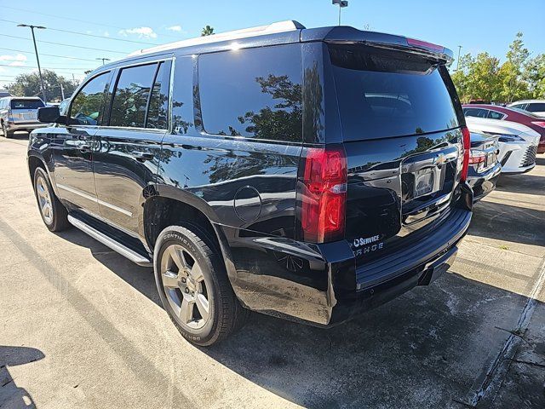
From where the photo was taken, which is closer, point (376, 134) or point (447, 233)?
point (376, 134)

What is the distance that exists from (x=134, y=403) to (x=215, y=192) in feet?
4.32

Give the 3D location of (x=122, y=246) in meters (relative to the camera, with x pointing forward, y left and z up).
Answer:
(3.40, 1.34, -0.38)

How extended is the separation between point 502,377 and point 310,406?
1.24 meters

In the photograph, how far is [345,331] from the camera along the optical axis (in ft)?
9.42

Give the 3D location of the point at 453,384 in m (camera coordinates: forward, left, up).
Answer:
(2.34, -1.11, -1.11)

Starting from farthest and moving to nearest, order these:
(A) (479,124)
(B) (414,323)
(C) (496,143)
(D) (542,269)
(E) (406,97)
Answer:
(A) (479,124) > (C) (496,143) > (D) (542,269) > (B) (414,323) > (E) (406,97)

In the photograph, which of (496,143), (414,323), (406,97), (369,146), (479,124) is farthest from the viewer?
(479,124)

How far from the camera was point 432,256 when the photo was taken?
2.45 meters

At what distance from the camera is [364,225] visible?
2.04m

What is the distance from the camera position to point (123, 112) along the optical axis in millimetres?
3295

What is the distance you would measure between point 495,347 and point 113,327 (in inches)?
110

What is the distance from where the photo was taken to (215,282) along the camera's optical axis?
94.9 inches

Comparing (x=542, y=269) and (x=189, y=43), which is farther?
(x=542, y=269)

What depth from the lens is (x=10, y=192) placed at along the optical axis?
735 centimetres

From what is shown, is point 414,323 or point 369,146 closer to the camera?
point 369,146

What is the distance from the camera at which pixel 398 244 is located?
7.61 ft

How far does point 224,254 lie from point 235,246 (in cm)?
13

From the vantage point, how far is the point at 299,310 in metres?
2.09

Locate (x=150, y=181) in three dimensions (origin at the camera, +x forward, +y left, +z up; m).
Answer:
(2.78, 0.89, 0.17)

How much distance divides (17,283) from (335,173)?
3.41 meters

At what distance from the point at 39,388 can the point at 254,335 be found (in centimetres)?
140

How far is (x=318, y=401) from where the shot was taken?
2.24 meters
